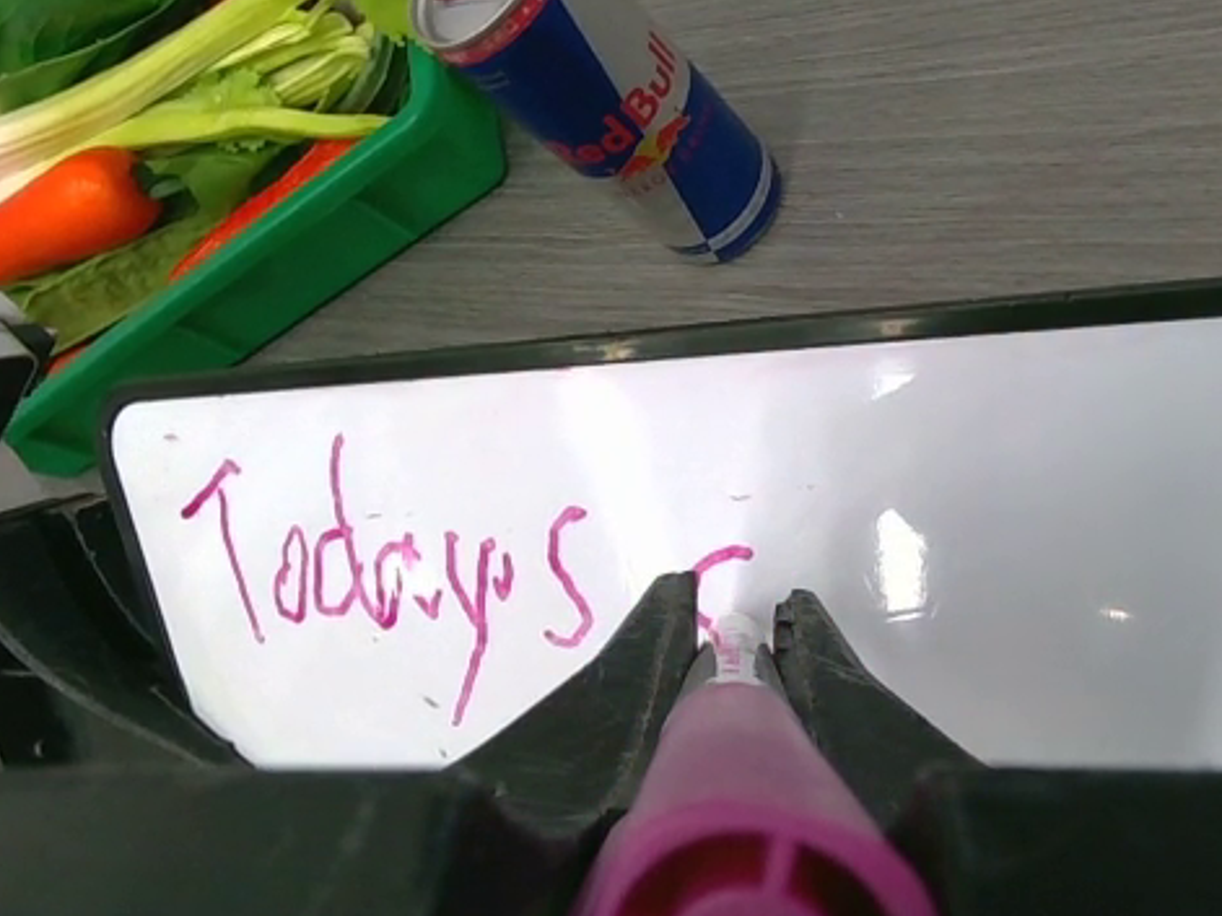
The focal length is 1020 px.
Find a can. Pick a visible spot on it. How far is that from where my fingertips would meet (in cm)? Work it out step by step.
Where the fingertips would meet: at (735, 610), depth ≈ 14.9 cm
Can: at (608, 86), depth ≈ 29.4 cm
Ahead = object depth - fingertip depth = 29.4 - 14.9 = 14.5 cm
Right of the fingertips ≈ -3.9 cm
Down from the fingertips ≈ -13.4 cm
Straight-line distance = √(ahead² + right² + down²) = √(14.5² + (-3.9)² + (-13.4)²) = 20.1 cm
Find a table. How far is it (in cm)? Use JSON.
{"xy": [1166, 48], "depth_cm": 31.4}
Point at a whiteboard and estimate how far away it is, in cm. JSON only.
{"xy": [1088, 463], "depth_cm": 16.4}
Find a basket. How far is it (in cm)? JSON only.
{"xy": [310, 229], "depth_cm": 43.8}
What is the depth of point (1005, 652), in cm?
17.8
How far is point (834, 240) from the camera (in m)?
0.36
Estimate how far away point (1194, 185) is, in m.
0.30
